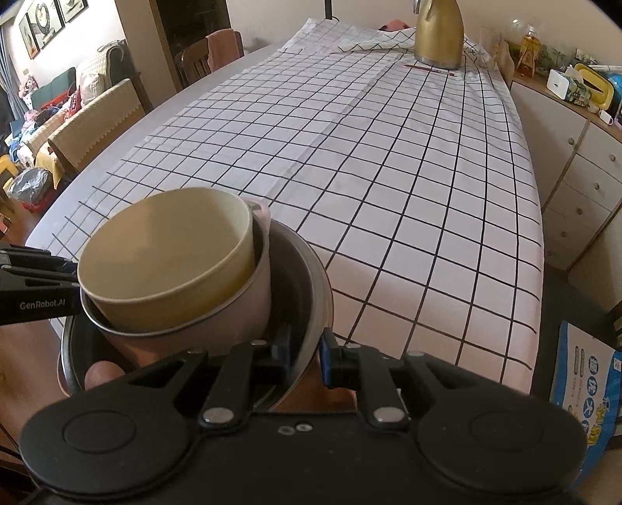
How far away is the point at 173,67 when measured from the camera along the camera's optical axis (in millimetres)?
1892

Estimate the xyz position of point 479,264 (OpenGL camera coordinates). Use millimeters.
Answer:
(184, 0, -267)

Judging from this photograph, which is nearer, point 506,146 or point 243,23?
point 506,146

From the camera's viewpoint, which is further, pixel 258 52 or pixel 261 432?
pixel 258 52

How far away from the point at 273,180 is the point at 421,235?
0.645 ft

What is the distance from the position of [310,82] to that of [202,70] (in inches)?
33.88

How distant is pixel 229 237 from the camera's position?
169mm

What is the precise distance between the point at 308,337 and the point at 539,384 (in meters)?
0.63

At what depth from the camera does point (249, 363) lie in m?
0.08

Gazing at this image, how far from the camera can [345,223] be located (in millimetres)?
312

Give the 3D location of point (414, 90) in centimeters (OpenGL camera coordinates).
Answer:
(23.3, 37.2, -50.6)

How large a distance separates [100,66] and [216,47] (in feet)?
3.95

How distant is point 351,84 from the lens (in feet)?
1.74

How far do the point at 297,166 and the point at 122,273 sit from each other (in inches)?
10.85

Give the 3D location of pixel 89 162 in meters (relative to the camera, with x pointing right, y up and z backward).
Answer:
(-1.485, 0.706, -1.491)

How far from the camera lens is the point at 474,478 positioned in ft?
0.11

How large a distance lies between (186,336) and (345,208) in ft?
0.81

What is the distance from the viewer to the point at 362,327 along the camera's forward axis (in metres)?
0.24

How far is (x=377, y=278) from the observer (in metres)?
0.27

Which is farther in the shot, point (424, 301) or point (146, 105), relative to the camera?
point (146, 105)

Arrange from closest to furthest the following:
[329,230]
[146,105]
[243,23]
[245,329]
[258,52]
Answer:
[245,329] < [329,230] < [258,52] < [243,23] < [146,105]

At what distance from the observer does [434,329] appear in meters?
0.23

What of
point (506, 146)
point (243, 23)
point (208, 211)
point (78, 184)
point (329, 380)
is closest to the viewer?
point (329, 380)
